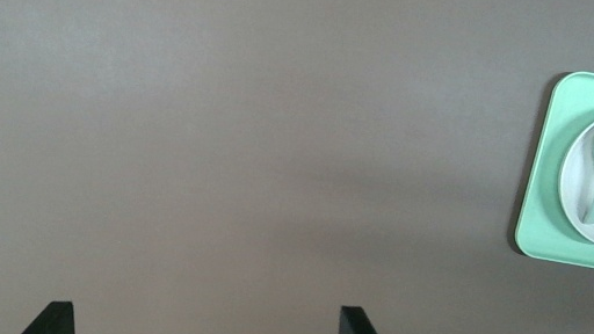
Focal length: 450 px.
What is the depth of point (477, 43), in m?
0.612
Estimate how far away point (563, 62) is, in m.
0.614
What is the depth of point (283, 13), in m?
0.607
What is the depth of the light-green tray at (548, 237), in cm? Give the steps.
True span: about 25.6 cm
Opposite edges: (559, 81), (559, 261)
Apparent span = 261 - 81 = 180 px
Distance from the camera = focal length * true span / apparent span = 450 * 25.6 / 180 = 64.0 cm
